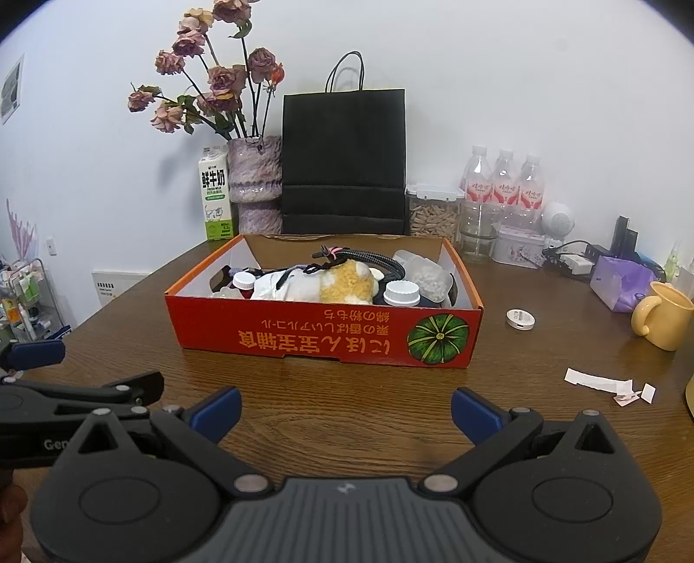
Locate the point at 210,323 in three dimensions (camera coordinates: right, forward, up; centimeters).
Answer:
(-14.4, 31.6, -1.1)

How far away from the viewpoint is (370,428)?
0.825 ft

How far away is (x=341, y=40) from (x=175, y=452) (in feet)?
2.63

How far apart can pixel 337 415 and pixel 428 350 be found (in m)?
0.11

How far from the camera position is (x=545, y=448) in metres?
0.07

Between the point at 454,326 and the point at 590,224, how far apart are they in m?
0.63

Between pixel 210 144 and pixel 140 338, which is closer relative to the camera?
pixel 140 338

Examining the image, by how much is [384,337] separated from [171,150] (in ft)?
2.81

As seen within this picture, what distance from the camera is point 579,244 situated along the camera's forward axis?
24.50 inches

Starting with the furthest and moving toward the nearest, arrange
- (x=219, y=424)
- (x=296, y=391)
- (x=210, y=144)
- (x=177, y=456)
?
(x=210, y=144)
(x=296, y=391)
(x=219, y=424)
(x=177, y=456)

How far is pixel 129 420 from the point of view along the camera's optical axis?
0.254ft

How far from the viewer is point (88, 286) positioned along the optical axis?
1.10 metres

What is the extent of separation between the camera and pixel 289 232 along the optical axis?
2.195 ft

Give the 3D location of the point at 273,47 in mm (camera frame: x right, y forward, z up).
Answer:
(-178, 562, 638)

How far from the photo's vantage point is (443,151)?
2.049 ft

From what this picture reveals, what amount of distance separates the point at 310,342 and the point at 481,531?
0.28 metres

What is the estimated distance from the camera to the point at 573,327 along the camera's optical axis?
0.38m

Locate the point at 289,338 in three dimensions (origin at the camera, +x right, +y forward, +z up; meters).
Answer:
(-0.058, 0.314, -0.025)

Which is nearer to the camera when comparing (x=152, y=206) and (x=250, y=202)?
(x=250, y=202)

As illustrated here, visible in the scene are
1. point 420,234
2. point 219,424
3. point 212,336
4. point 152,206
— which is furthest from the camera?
point 152,206

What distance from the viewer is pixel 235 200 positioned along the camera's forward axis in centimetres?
65.2

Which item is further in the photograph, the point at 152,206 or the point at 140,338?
the point at 152,206

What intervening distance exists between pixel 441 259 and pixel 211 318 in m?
0.33
